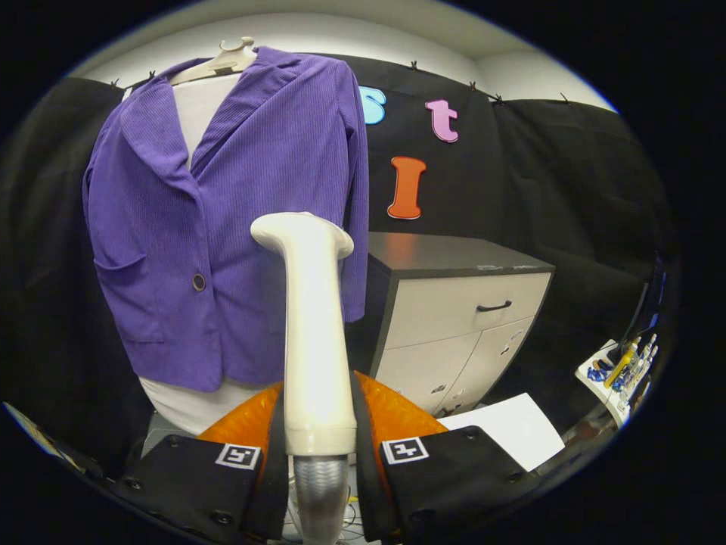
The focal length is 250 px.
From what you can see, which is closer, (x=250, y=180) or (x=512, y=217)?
(x=250, y=180)

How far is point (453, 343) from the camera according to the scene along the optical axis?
50.6cm

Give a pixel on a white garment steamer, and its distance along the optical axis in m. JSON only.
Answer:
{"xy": [311, 325], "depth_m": 0.126}

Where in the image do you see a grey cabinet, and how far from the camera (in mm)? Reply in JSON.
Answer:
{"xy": [460, 317], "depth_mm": 471}

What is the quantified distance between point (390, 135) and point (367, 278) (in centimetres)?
88.6

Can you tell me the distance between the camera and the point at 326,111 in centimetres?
27.8

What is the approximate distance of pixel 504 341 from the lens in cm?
59.6

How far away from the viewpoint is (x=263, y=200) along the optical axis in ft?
0.92

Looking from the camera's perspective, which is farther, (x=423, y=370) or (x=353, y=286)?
(x=423, y=370)

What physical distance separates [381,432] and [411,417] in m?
0.02

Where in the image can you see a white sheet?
(504, 428)

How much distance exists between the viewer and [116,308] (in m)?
0.23

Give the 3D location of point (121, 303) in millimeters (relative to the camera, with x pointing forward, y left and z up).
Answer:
(231, 350, -50)

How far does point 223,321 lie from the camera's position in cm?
29.0

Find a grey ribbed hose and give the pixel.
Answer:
[321, 493]

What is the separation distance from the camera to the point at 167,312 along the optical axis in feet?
0.86

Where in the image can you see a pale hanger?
(224, 60)

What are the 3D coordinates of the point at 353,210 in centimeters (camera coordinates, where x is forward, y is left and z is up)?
(35.4, 1.2, 10.5)

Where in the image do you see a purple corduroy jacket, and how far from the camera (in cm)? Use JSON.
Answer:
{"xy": [224, 226], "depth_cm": 26.7}

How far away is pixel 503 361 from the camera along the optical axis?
671 mm

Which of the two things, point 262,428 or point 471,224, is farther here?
point 471,224

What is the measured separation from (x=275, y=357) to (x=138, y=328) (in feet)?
0.74

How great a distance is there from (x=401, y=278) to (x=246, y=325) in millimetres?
240
